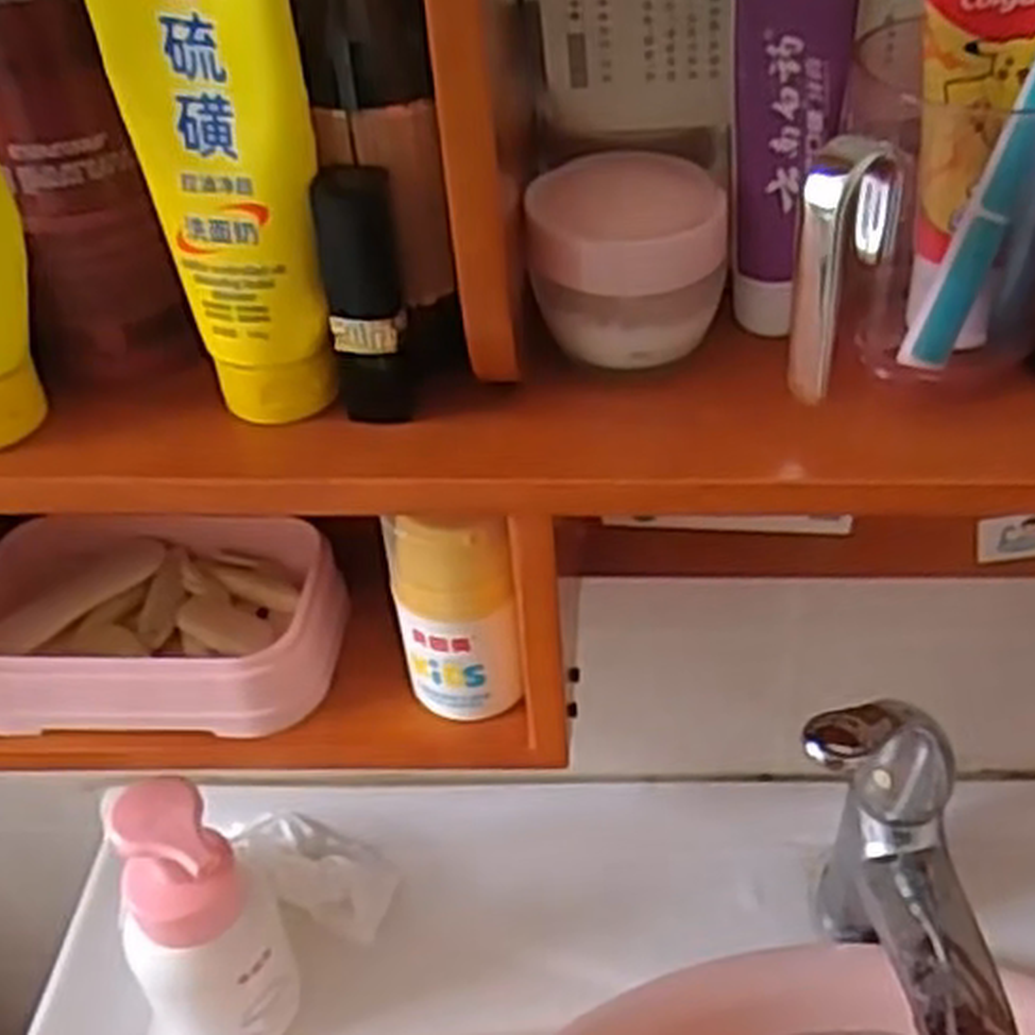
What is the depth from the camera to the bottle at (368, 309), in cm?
36.3
